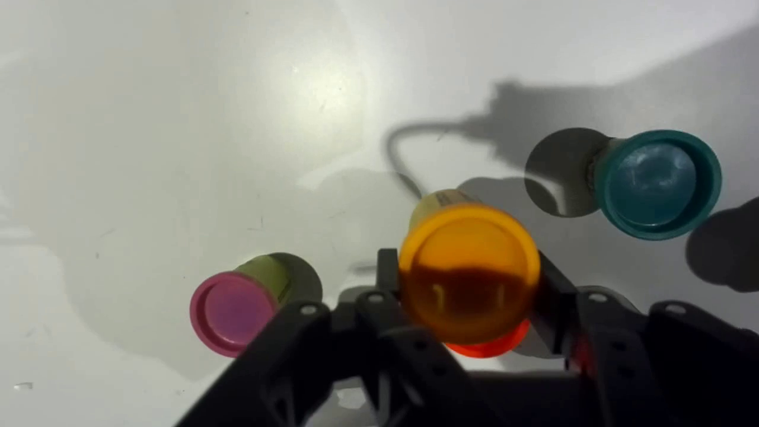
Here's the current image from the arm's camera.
Query: To bring the orange-yellow lid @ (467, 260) to the teal cup, is the motion to the right or to the left in the image?
Result: right
Query: Using the orange-yellow lid as the origin, is the teal cup up or down along the image's vertical axis?
Result: up
Query: In terms of width, is the orange-yellow lid smaller than 0.1 m?
Result: yep
